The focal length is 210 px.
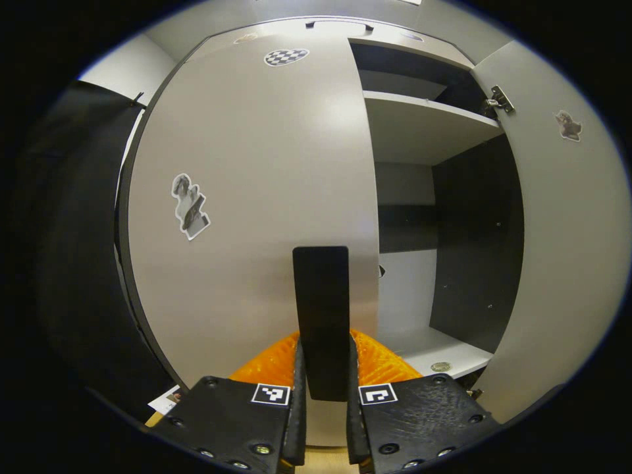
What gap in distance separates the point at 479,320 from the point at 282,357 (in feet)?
1.167

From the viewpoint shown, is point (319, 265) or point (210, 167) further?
point (210, 167)

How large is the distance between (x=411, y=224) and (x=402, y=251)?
75mm

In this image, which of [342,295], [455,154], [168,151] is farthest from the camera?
[455,154]

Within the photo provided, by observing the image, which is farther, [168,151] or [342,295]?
[168,151]

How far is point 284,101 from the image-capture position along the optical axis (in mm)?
163

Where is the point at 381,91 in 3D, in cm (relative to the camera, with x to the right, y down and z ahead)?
(13.1, -34.9, 32.8)

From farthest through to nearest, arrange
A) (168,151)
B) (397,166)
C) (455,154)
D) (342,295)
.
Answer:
1. (397,166)
2. (455,154)
3. (168,151)
4. (342,295)

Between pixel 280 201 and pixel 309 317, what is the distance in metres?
0.103

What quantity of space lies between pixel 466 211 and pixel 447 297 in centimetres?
21.1

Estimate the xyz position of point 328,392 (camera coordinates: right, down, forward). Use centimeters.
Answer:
(0.6, 12.5, 11.2)

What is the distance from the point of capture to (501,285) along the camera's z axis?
0.220m

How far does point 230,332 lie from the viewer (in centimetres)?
16.8

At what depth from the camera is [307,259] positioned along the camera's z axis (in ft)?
0.389

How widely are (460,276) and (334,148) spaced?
0.362 m

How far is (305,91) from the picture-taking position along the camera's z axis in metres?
0.165

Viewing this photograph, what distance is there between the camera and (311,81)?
0.164 meters

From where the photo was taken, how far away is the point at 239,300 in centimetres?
16.7

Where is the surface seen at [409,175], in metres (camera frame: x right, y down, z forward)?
(0.218, -0.166, 0.441)

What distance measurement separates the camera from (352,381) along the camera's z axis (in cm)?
7.0

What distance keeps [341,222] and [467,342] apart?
380 millimetres

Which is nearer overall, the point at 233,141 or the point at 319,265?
the point at 319,265

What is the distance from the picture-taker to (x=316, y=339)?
0.115m
